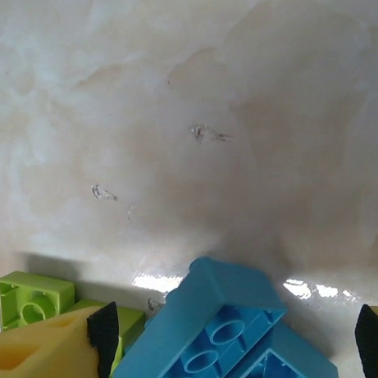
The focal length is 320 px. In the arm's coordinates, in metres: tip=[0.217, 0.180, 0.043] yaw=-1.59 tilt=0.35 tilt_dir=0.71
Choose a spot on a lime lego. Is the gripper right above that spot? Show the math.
Lime lego: pixel (33, 299)
Where the gripper would land: (244, 303)
Error right in the image ≈ -0.097 m
Error up in the image ≈ -0.017 m
Image right, in the arm's axes = (cos(yaw), sin(yaw)) = (cos(-1.59), sin(-1.59)) = (-0.019, -1.000)
Image up, in the arm's axes = (-sin(yaw), cos(yaw)) = (1.000, -0.019)
Move = error right · image right + error up · image up = -0.097 · (-0.019, -1.000) + (-0.017) · (1.000, -0.019) = (-0.015, 0.097) m
Target = tip + move = (0.217, 0.180) + (-0.015, 0.097) = (0.202, 0.277) m
Distance to move = √((-0.015)² + 0.097²) = 0.098 m
Lined up (within 0.02 m)? 0.098 ≥ 0.02, so no
